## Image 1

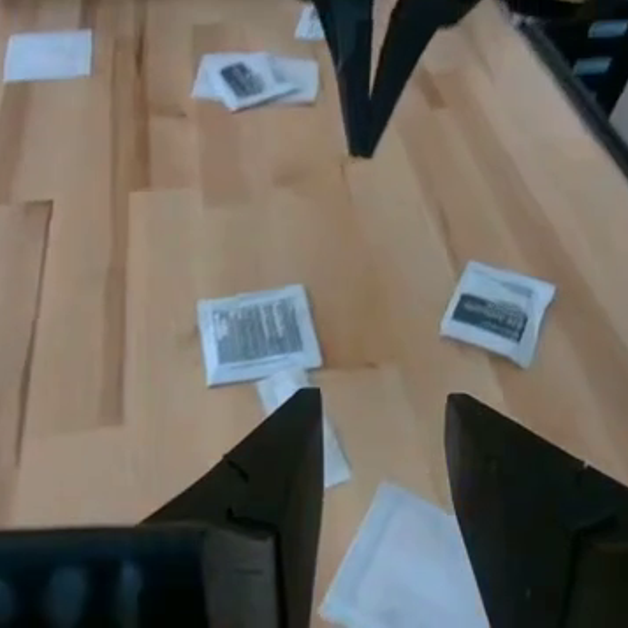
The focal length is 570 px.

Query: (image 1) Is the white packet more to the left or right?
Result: right
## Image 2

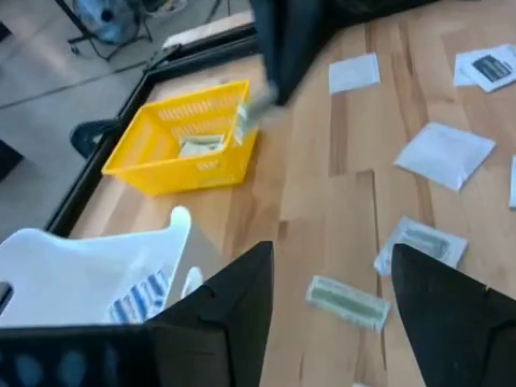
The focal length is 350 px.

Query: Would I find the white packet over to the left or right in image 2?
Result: right
